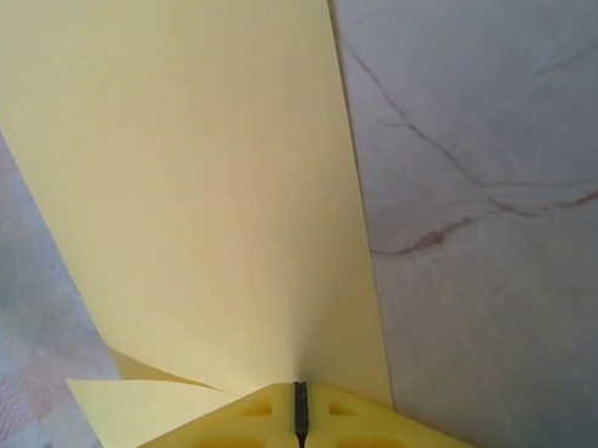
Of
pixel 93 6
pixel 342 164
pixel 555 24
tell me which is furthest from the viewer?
pixel 93 6

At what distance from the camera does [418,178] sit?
6.1 centimetres

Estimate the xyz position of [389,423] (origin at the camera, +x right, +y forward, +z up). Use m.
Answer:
(0.014, 0.072, -0.031)

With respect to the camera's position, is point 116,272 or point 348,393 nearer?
point 348,393

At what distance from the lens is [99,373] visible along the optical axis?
176 millimetres

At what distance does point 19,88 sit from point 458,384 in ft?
0.447

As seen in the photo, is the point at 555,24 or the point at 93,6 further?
the point at 93,6

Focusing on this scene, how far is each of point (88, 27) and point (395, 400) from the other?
95 mm

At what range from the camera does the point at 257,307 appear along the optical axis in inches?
3.67

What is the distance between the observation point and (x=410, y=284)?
0.223ft

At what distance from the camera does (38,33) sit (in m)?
0.115

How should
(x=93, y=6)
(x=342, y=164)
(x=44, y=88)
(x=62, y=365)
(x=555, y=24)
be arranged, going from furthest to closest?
(x=62, y=365) > (x=44, y=88) > (x=93, y=6) > (x=342, y=164) > (x=555, y=24)

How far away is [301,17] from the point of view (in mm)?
64

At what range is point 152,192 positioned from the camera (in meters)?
0.104

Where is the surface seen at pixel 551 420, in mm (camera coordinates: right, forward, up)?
(32, 60, -25)

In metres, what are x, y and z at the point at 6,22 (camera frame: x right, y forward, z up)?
(-0.077, 0.124, 0.053)

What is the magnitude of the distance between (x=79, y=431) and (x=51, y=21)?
19.8 centimetres

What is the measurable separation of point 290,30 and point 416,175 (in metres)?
0.027

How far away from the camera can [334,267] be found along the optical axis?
0.250ft

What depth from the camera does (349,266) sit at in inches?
2.91

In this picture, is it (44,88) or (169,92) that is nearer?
(169,92)

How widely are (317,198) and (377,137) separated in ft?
0.049
